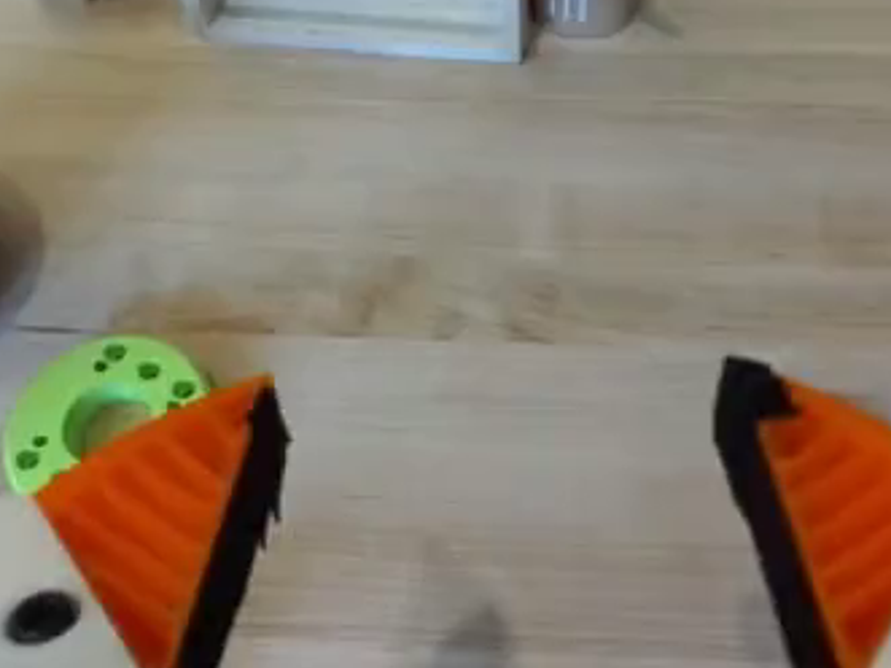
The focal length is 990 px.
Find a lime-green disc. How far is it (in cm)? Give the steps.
Location: (125, 378)
Edges: (4, 449), (175, 351)
Apparent size = √((175 - 4)² + (449 - 351)²) = 197 px
True size ≈ 8.2 cm
Distance from the camera = focal length × true size / apparent size = 990 × 8.2 / 197 = 41.2 cm
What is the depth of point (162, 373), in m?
0.44
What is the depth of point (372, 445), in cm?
43.8
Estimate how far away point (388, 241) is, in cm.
49.1
